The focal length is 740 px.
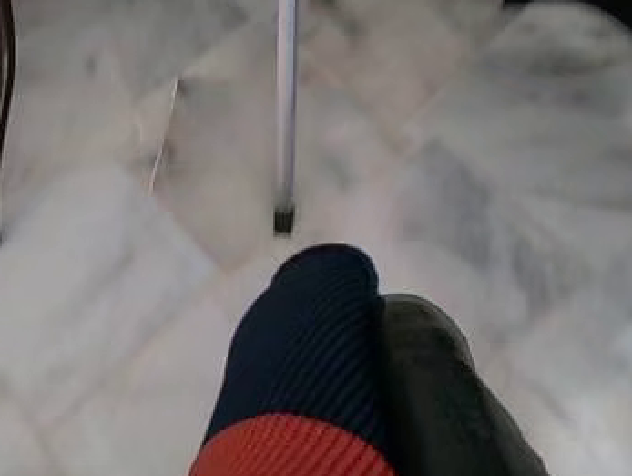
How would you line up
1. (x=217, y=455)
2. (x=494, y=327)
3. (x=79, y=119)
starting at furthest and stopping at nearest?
1. (x=79, y=119)
2. (x=494, y=327)
3. (x=217, y=455)

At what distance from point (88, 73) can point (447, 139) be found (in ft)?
1.700

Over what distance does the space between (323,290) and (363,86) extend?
95.3cm

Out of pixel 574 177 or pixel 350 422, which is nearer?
pixel 350 422

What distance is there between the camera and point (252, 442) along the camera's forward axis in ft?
0.202

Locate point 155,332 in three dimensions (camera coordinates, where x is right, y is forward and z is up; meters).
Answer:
(-0.188, 0.838, -0.111)

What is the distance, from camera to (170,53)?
1.063m

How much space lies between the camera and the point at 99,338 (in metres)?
0.838

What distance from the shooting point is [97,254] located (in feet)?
2.925

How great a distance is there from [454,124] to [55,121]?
1.783 ft

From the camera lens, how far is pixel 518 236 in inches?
35.00

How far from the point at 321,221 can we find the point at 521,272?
0.238 m

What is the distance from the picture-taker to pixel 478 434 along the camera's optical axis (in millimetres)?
66

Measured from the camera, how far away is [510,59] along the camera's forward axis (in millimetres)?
1022

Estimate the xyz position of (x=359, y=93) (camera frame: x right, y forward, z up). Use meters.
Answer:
(0.056, 1.005, 0.193)

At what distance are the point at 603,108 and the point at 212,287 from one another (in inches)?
21.44

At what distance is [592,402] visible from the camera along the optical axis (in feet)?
2.570

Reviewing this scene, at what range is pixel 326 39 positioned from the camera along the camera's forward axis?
3.488ft

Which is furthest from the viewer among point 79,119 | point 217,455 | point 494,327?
point 79,119

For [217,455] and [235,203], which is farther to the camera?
[235,203]

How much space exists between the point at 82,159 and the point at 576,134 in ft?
2.091

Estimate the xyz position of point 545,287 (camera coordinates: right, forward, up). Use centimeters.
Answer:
(25.4, 85.5, -5.6)
